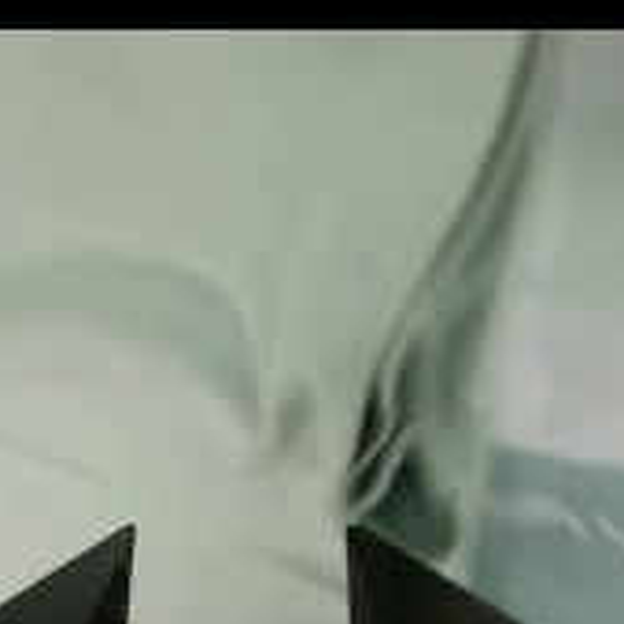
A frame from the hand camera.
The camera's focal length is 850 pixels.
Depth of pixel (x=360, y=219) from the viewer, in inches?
8.2 inches
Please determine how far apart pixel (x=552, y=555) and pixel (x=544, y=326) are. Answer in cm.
6.7 centimetres
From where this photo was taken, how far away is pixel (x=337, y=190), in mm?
207 millimetres
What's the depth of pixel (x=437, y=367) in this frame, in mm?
215 millimetres
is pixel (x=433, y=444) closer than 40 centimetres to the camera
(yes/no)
Yes
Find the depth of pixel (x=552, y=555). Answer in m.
0.223 metres
